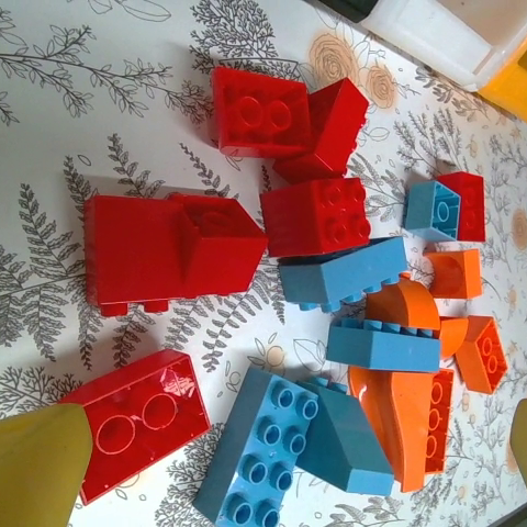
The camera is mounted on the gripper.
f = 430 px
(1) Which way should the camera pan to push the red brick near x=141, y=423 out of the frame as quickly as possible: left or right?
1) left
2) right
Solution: 2)
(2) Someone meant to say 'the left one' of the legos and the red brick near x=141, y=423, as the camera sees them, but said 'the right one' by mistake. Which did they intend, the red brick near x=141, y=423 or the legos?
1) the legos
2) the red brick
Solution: 2)
